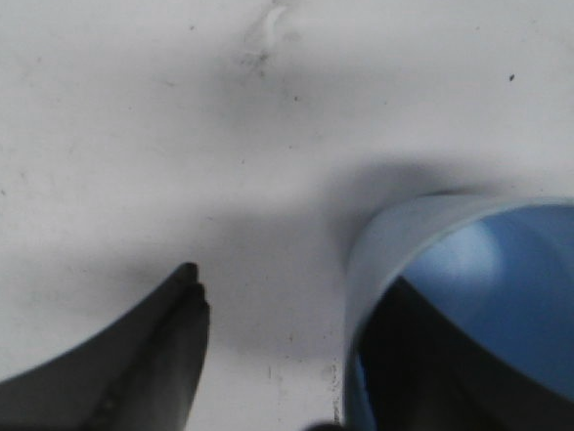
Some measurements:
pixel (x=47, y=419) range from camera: 6.2 centimeters
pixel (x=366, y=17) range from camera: 16.1 centimeters
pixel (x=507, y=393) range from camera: 7.3 centimeters
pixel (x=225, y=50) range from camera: 16.1 centimeters
